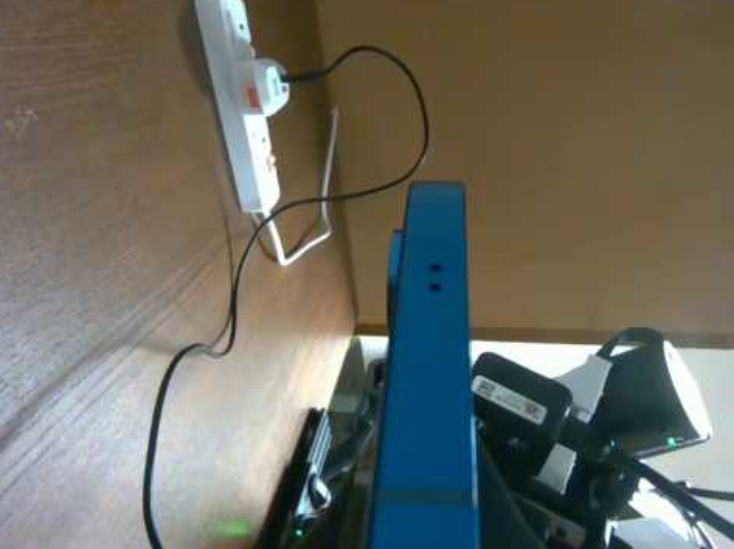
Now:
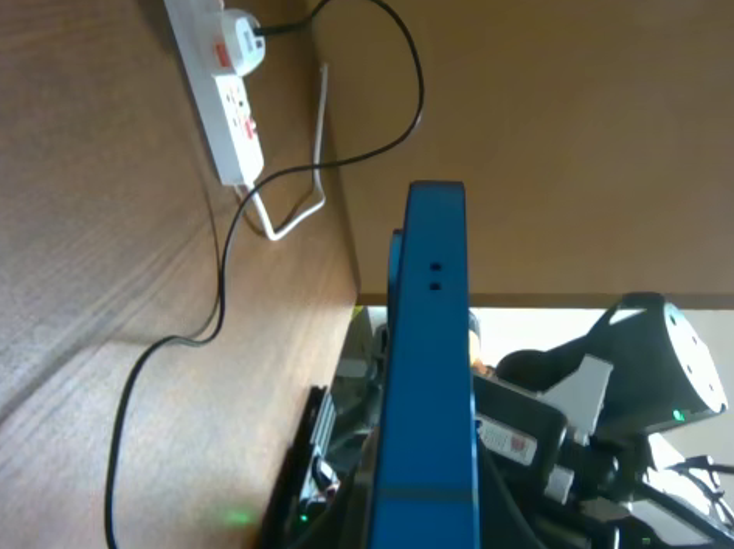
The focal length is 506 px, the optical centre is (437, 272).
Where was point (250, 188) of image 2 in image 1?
[266, 216]
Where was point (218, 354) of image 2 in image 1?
[229, 367]
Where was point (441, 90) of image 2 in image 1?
[442, 134]
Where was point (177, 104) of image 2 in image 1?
[210, 138]
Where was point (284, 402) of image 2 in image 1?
[285, 420]
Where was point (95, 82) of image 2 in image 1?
[147, 118]
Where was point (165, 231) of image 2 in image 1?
[193, 250]
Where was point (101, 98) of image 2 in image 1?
[151, 131]
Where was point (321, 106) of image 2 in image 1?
[331, 145]
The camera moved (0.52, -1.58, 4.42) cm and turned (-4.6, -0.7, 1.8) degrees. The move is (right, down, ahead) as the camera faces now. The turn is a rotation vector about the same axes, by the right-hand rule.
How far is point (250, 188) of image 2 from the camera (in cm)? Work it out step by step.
Same point in image 1: (266, 216)
Lens distortion: small
Without the rotation = (266, 216) rotated by (4.6, 0.7, -1.8) degrees = (269, 180)
Parallax in x = 269 - 250 = 19 px
Pixels from centre = 269 - 437 = -168 px
Depth = (focal length · move right - pixels from centre · move ahead) / parallax = (506 · 0.52 - (-168) · 4.42) / 19 = (263.12 - (-742.56)) / 19 = 1005.68 / 19 = 52.9 cm
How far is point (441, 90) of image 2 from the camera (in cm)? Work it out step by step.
Same point in image 1: (442, 134)
Lens distortion: small
Without the rotation = (442, 134) rotated by (4.6, 0.7, -1.8) degrees = (443, 89)
Parallax in x = 443 - 441 = 2 px, too small to triangulate
Depth by eye ≈ 79.7 cm
